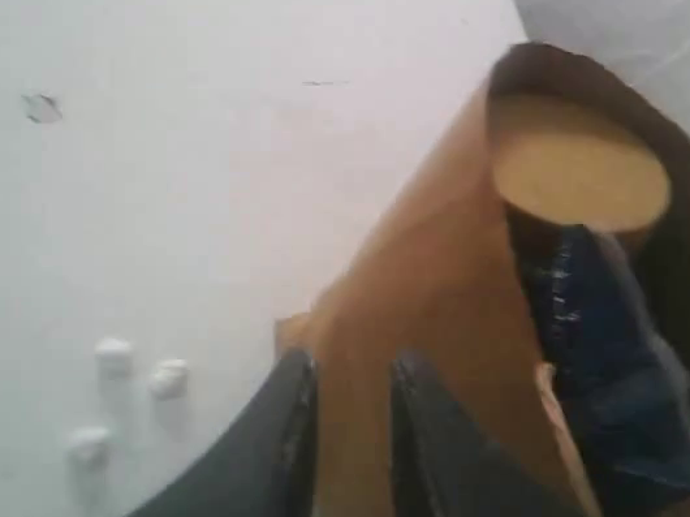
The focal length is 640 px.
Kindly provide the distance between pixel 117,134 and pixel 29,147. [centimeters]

5.7 cm

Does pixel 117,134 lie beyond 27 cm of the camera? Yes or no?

Yes

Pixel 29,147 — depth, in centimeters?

42.7 cm

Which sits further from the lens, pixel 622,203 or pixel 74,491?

Pixel 74,491

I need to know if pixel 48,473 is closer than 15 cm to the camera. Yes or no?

No

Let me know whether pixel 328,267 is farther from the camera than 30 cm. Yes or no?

Yes

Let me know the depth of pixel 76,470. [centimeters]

38.3 cm

